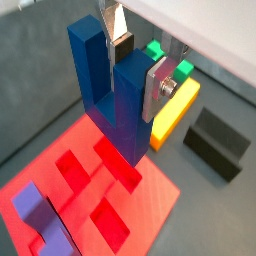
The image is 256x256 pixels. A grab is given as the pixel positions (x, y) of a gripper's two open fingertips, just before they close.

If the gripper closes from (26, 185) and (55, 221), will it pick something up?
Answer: Yes

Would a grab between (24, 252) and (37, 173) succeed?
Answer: Yes

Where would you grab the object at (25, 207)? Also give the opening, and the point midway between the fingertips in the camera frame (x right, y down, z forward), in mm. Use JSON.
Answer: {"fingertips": [[18, 221], [49, 189]], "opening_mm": 50, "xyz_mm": [-137, 87, 236]}

